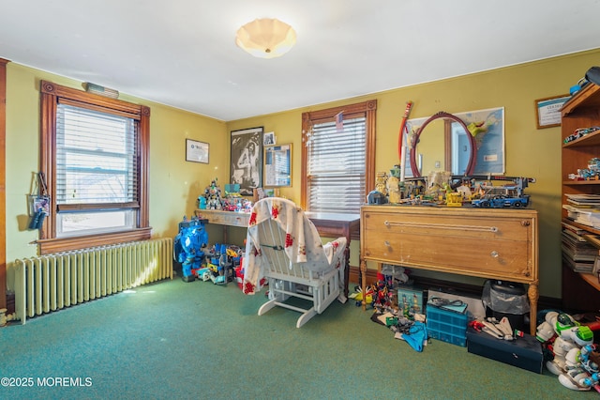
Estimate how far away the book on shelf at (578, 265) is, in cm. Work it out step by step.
Edge pixels: (563, 261), (593, 268)
True size ≈ 22.6 cm
Apparent size = sqrt((593 - 563)^2 + (268 - 261)^2) = 31 px
Focal length ≈ 260 px
Depth = focal length * true size / apparent size = 260 * 22.6 / 31 = 189.5 cm
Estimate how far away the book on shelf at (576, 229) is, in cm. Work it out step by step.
Edge pixels: (561, 222), (588, 233)
True size ≈ 22.9 cm
Apparent size = sqrt((588 - 561)^2 + (233 - 222)^2) = 29 px
Depth = focal length * true size / apparent size = 260 * 22.9 / 29 = 205.3 cm
